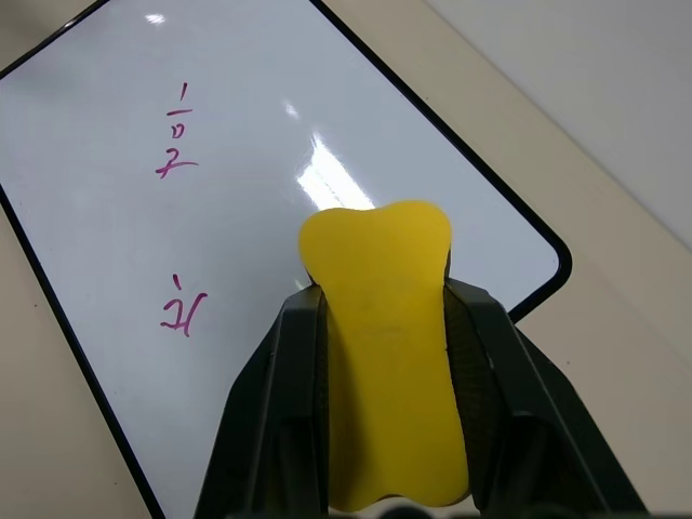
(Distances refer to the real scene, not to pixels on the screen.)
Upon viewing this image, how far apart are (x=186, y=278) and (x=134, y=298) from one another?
0.028 meters

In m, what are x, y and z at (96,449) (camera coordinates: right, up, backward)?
(-0.111, -0.086, -0.192)

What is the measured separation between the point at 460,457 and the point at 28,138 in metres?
0.270

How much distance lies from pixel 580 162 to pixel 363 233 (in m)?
0.159

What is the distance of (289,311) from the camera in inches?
3.27

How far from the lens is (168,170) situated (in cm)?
21.9

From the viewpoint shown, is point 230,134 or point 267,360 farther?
point 230,134

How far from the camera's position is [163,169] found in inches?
8.63

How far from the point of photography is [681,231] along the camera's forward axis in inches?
7.65

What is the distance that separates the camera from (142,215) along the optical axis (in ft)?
0.705

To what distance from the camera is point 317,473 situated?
65mm

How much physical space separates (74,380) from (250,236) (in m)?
0.109

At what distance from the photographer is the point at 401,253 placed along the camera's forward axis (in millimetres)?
99

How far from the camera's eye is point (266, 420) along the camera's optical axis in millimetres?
61

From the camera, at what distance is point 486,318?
7.8 centimetres

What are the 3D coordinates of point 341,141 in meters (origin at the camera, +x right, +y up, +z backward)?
(0.000, 0.058, -0.209)

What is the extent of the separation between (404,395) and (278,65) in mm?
194

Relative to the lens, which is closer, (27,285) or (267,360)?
(267,360)

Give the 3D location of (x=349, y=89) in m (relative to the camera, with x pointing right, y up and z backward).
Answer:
(0.005, 0.086, -0.214)

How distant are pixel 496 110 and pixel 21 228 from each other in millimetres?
256

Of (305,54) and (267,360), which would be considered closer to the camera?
(267,360)
